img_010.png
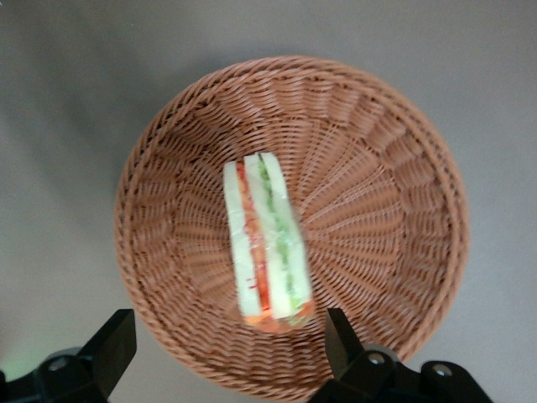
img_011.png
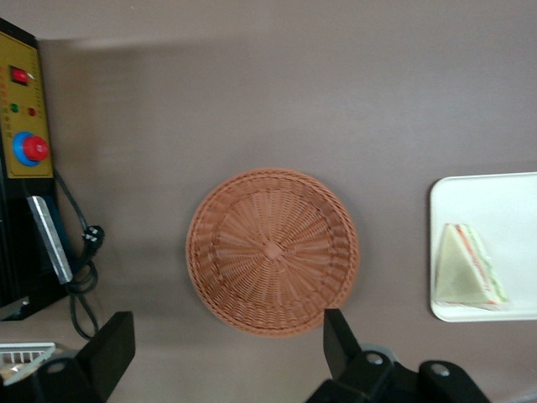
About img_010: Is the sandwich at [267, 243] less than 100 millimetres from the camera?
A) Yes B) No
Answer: B)
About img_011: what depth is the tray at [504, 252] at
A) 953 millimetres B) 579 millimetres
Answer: B)
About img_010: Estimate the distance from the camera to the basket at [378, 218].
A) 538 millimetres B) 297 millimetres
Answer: B)
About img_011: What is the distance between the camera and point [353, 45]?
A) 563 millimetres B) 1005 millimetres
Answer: A)
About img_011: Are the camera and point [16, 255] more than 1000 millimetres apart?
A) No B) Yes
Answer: A)
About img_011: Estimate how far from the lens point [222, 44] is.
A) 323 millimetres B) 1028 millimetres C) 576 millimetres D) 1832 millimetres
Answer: C)
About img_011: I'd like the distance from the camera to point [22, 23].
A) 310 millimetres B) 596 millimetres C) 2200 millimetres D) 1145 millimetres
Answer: B)
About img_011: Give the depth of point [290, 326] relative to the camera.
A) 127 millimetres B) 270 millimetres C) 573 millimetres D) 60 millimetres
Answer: C)
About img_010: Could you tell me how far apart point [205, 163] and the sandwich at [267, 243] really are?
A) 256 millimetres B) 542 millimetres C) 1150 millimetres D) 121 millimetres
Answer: D)
